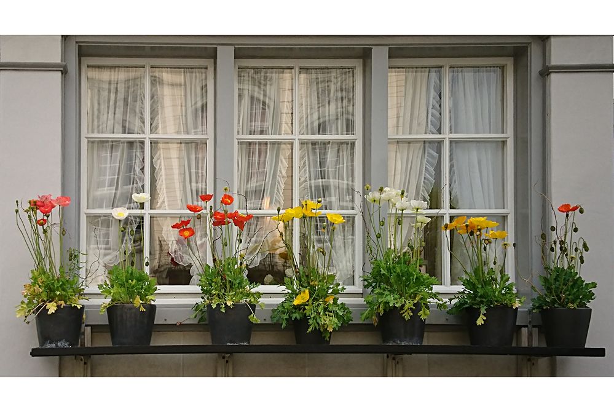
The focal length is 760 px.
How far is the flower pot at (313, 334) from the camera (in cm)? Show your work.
Edge pixels: (294, 335), (331, 335)
Actual size ≈ 20.4 cm
Size in pixels = 331 − 294 = 37 px
Depth = focal length × actual size / size in pixels = 760 × 20.4 / 37 = 419.0 cm
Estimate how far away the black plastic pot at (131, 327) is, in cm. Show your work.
Edge pixels: (105, 310), (156, 310)
Actual size ≈ 27.4 cm
Size in pixels = 156 − 105 = 51 px
Depth = focal length × actual size / size in pixels = 760 × 27.4 / 51 = 408.3 cm
